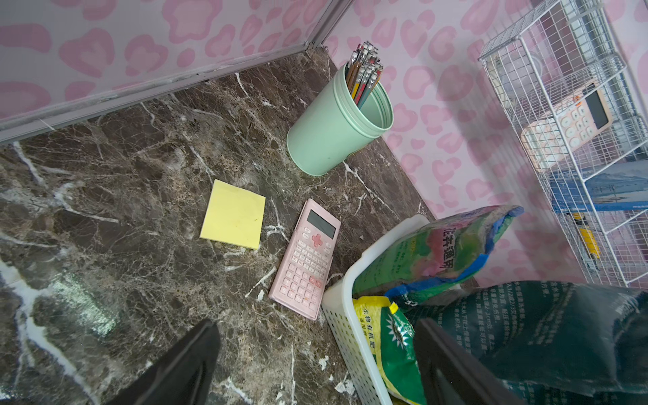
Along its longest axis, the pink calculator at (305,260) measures 159 millimetres.
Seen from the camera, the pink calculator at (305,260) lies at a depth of 345 millimetres.
